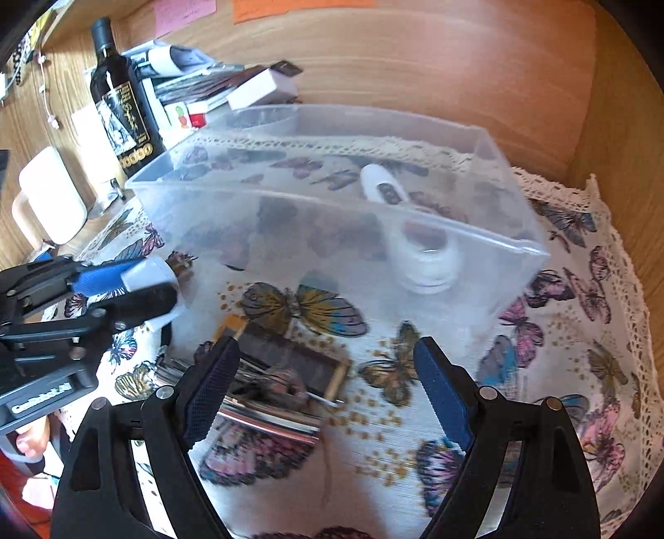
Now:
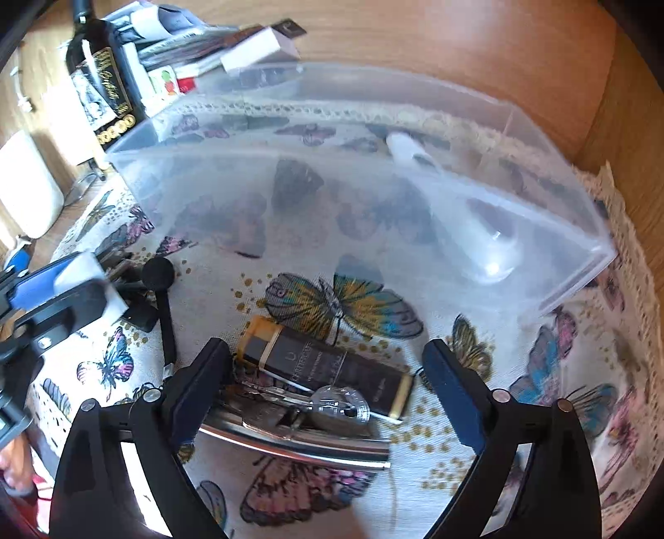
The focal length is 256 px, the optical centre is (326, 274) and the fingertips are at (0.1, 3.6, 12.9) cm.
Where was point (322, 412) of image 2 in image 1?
[269, 387]
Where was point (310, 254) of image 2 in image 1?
[283, 268]
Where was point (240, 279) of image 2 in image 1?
[225, 285]
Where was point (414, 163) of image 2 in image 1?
[376, 192]
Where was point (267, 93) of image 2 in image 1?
[266, 130]
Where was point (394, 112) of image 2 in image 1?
[378, 144]
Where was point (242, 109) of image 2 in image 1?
[244, 144]
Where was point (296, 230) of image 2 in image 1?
[274, 249]
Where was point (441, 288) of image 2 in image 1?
[390, 297]
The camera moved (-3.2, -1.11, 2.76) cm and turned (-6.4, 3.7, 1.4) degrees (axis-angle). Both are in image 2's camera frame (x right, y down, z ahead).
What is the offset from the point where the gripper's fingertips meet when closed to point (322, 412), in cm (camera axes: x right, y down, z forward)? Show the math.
In image 1: (269, 387)
Lens distortion: too large to triangulate
Depth ≈ 9.1 cm
Right of the camera ≈ -0.1 cm
Down from the camera ≈ 5.5 cm
From the fingertips = (right, down, depth) - fingertips = (-0.1, 5.5, 9.1) - (0.1, 3.6, 12.9) = (-0.2, 1.9, -3.8) cm
Is that point where the fingertips would close? maybe
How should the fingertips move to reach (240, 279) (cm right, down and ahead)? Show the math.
In image 1: (225, 285)
Lens distortion: too large to triangulate
Depth ≈ 13.1 cm
Right of the camera ≈ -4.6 cm
Down from the camera ≈ 0.3 cm
From the fingertips = (right, down, depth) - fingertips = (-4.6, 0.3, 13.1) - (0.1, 3.6, 12.9) = (-4.7, -3.3, 0.2) cm
Is that point where the fingertips would close? no
